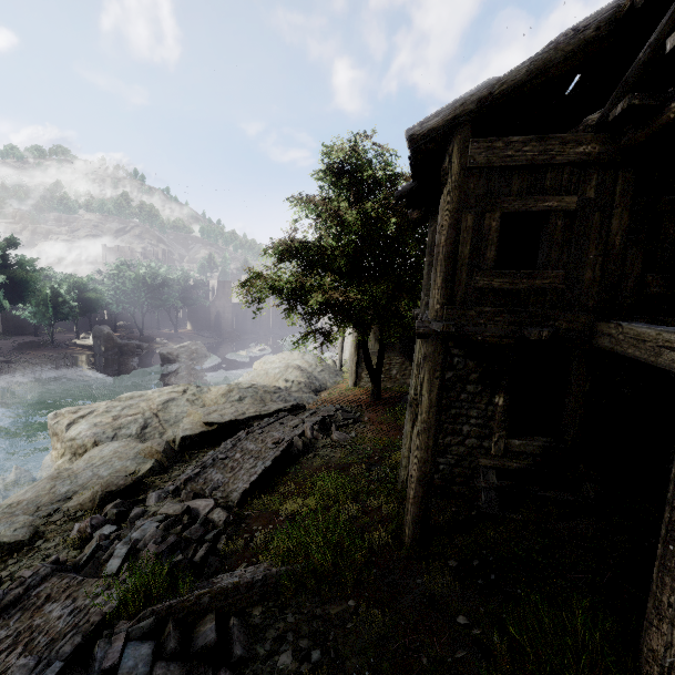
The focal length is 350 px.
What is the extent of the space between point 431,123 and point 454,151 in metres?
0.58

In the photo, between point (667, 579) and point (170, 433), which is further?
point (170, 433)

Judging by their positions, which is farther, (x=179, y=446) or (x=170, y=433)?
(x=170, y=433)

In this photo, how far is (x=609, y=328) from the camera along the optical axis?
4969 mm

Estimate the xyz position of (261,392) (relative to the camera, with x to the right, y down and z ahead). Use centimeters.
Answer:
(-412, 301, 1936)

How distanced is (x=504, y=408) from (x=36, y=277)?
1764 inches

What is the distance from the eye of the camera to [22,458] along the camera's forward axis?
18200mm

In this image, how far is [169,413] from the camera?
16790 millimetres

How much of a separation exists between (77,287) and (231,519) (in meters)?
48.8

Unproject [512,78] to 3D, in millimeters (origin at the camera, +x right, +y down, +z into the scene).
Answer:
(2649, -3906, 5260)

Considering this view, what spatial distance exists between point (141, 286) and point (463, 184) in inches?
2204

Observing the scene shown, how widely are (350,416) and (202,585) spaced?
10.9 metres

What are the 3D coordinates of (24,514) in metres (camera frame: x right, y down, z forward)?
(-8.21, 4.67, 9.48)

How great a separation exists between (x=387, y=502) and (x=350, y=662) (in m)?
3.96

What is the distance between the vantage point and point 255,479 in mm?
9889

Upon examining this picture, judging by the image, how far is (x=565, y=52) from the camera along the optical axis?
5.07 metres

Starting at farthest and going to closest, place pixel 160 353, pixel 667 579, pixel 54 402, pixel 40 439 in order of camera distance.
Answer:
1. pixel 160 353
2. pixel 54 402
3. pixel 40 439
4. pixel 667 579

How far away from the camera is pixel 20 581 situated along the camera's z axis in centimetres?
600

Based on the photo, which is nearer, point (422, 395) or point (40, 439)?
point (422, 395)

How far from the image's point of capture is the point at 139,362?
143 ft

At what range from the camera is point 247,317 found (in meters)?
77.9

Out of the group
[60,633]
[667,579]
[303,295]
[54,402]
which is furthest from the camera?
[54,402]

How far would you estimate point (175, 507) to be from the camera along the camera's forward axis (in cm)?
850
